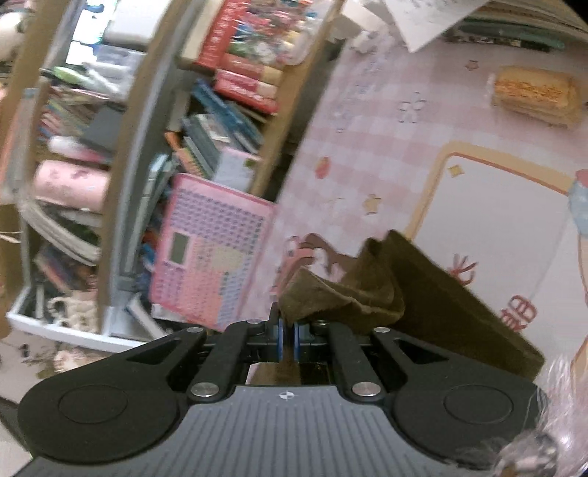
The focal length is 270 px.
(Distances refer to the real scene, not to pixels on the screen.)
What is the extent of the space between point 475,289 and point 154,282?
0.603 m

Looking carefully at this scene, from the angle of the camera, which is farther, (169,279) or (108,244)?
(169,279)

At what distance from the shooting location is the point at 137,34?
0.302m

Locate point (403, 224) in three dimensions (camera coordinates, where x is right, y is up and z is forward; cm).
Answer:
(11.4, 2.0, 25.1)

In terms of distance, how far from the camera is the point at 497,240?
0.528 ft

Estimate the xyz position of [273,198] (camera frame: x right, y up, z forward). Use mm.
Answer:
(-26, 98, 569)

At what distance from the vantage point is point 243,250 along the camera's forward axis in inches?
21.33

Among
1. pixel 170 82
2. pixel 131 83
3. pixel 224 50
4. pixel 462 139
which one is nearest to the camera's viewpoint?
pixel 462 139

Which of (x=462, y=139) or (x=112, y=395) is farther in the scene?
(x=462, y=139)

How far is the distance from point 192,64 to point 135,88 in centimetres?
15.3

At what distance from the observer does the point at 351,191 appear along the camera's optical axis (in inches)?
13.11

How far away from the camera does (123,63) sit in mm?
321

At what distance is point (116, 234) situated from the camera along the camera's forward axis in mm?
567

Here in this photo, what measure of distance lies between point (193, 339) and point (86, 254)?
1.665ft

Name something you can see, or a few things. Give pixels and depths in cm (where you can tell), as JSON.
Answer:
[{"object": "mat", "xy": [368, 154], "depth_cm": 31.5}, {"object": "wrapped orange snack pack", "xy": [533, 95]}]

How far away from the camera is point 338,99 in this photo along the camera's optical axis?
15.63 inches

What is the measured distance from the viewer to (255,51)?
1.391ft

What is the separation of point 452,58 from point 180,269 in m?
0.598
